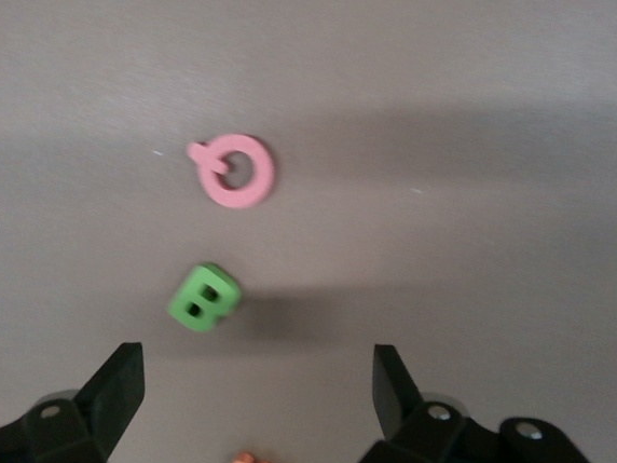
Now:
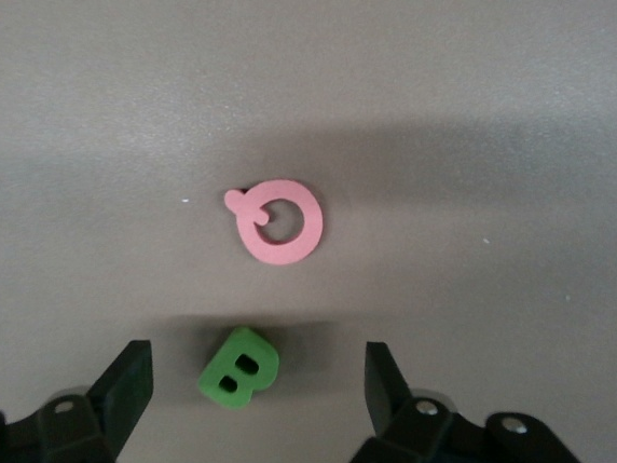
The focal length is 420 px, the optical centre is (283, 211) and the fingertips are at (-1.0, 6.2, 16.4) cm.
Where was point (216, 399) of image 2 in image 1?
[182, 321]
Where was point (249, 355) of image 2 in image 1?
[211, 285]
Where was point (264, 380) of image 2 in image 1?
[225, 307]
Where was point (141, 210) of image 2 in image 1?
[120, 161]
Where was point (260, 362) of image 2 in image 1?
[221, 291]
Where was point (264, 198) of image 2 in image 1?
[221, 149]
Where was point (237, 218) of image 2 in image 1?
[199, 167]
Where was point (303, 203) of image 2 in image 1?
[256, 156]
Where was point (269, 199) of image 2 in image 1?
[225, 150]
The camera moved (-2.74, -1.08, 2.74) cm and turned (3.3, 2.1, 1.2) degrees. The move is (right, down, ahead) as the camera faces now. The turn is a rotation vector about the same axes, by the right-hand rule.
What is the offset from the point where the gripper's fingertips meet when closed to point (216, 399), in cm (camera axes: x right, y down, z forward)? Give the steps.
Match in image 1: (182, 321)
Lens distortion: small
With the camera's turn undone = (182, 321) rotated by (-3.3, -2.1, -1.2) degrees = (166, 351)
Shift in x = 166 - 216 = -50 px
Pixels from centre = 166 - 283 = -117 px
Depth = (focal length · move right - pixels from centre · move ahead) / shift = (420 · (-2.74) - (-117) · 2.74) / (-50) = (-1150.8 - (-320.58)) / (-50) = -830.22 / (-50) = 16.6 cm
Right of the camera = (x - centre x) · depth / focal length = (216 - 283) · 16.6 / 420 = -2.6 cm
Down from the camera = (y - centre y) · depth / focal length = (399 - 211) · 16.6 / 420 = 7.4 cm
From the fingertips = (right, down, depth) - fingertips = (-2.6, 7.4, 16.6) - (-1.0, 6.2, 16.4) = (-1.6, 1.2, 0.2) cm
Would the fingertips close on that exact spot? maybe
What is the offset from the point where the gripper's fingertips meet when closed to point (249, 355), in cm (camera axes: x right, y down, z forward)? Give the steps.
Match in image 1: (211, 285)
Lens distortion: small
With the camera's turn undone = (211, 285) rotated by (-3.3, -2.1, -1.2) degrees = (196, 313)
Shift in x = 196 - 249 = -53 px
Pixels from centre = 196 - 283 = -87 px
Depth = (focal length · move right - pixels from centre · move ahead) / shift = (420 · (-2.74) - (-87) · 2.74) / (-53) = (-1150.8 - (-238.38)) / (-53) = -912.42 / (-53) = 17.2 cm
Right of the camera = (x - centre x) · depth / focal length = (249 - 283) · 17.2 / 420 = -1.4 cm
Down from the camera = (y - centre y) · depth / focal length = (355 - 211) · 17.2 / 420 = 5.9 cm
From the fingertips = (right, down, depth) - fingertips = (-1.4, 5.9, 17.2) - (-1.0, 6.2, 16.4) = (-0.4, -0.3, 0.8) cm
Would the fingertips close on that exact spot? maybe
